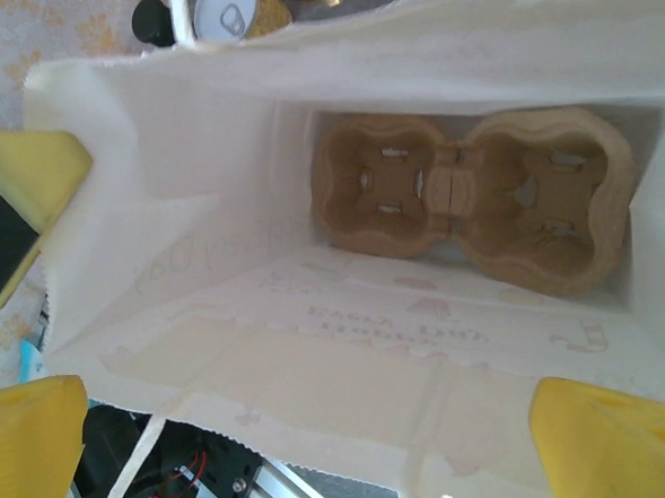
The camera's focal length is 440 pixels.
Looking down the gripper's axis, the fingertips are behind the black lid at (151, 22) by 37.1cm.
The black lid at (151, 22) is positioned to the gripper's left.
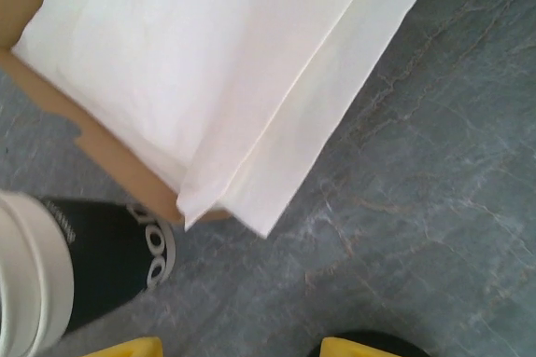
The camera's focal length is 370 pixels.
Looking down the gripper's axis, the fingertips are behind the shallow cardboard box at (6, 17) by 21.8cm.
The shallow cardboard box at (6, 17) is positioned to the gripper's left.
